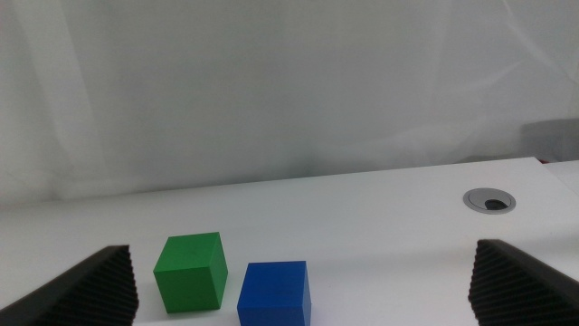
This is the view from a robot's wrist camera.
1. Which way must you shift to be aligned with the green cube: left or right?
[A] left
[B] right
[A] left
